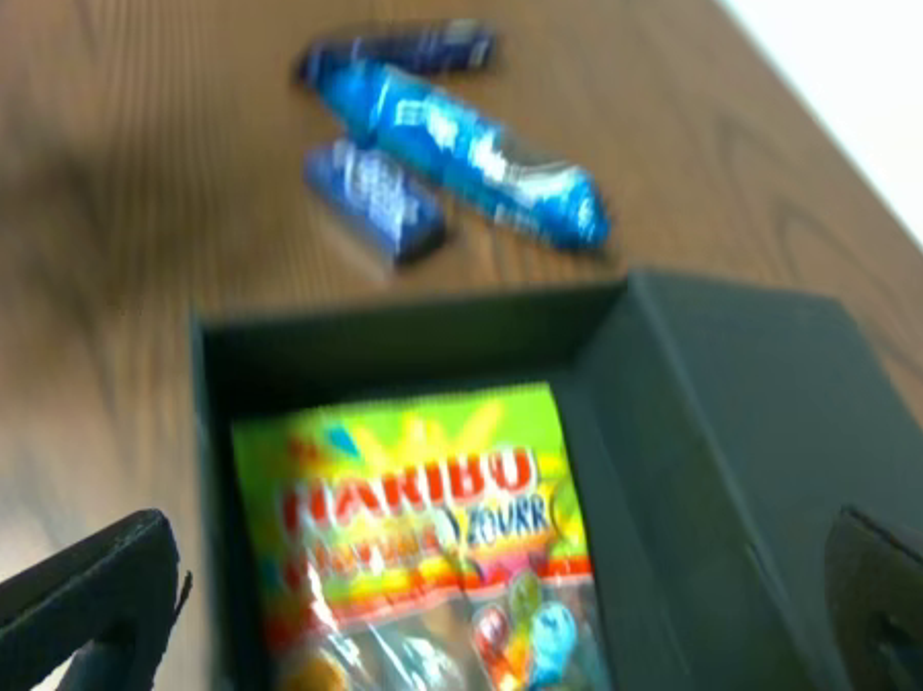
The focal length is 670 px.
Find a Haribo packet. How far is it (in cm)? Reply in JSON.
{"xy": [411, 497], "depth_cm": 27.7}
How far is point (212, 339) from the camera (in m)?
0.239
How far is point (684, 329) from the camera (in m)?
0.285
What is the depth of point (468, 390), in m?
0.329
